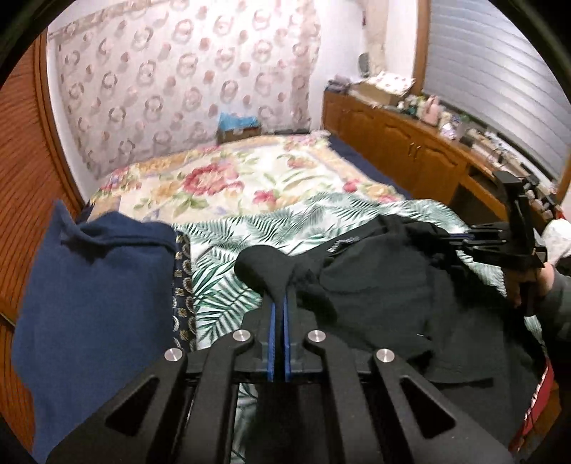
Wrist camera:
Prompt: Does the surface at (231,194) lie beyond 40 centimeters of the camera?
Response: Yes.

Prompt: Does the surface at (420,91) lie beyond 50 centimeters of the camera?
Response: Yes.

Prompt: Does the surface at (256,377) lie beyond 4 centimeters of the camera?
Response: Yes.

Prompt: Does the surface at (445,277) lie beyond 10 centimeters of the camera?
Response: Yes.

